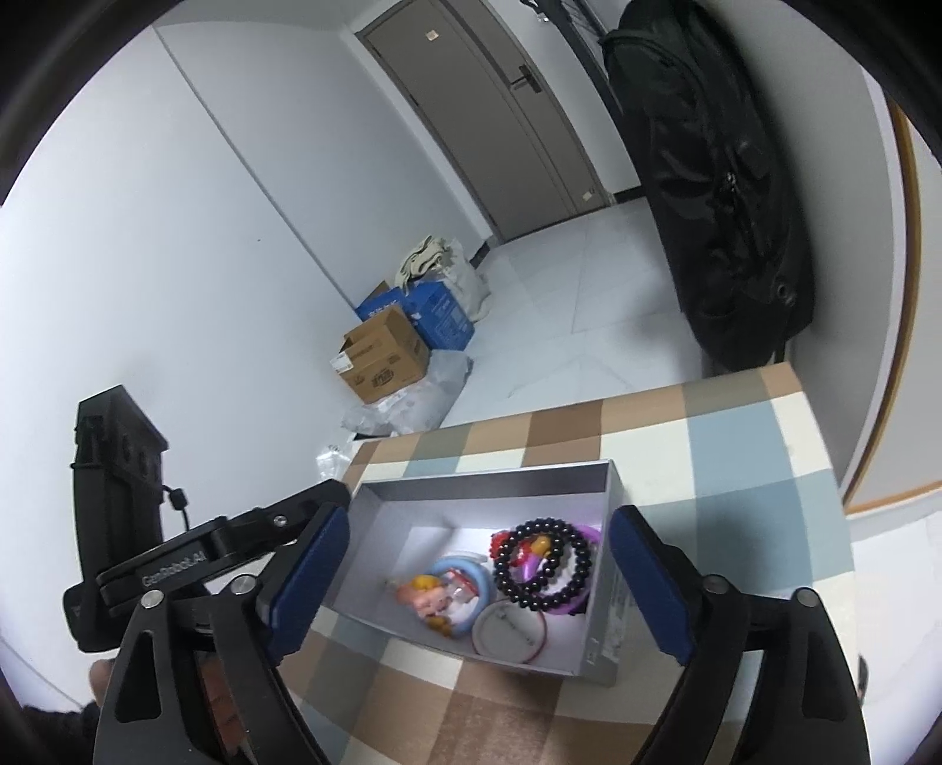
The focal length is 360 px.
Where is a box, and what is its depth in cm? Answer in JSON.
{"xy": [384, 357], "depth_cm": 112.3}
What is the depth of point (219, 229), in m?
0.85
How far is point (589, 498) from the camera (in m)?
0.18
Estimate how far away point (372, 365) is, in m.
1.14
